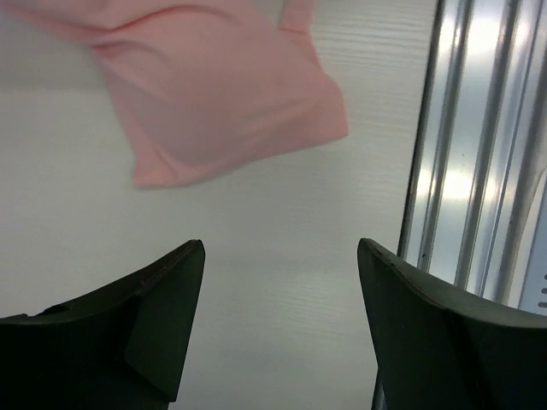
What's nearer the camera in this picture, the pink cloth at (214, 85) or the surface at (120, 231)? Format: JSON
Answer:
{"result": "pink cloth at (214, 85)"}
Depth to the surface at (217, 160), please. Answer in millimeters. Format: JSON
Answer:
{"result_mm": 256}
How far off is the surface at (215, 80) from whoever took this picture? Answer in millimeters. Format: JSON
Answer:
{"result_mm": 234}
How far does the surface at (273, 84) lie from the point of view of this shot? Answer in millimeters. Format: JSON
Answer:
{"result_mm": 236}
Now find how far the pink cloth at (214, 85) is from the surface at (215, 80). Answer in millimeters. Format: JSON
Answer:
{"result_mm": 4}
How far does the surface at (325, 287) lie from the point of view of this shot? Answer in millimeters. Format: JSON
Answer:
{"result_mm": 264}
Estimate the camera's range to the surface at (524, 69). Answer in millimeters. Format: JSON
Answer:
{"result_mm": 226}
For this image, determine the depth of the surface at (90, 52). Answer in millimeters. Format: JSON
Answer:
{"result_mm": 251}
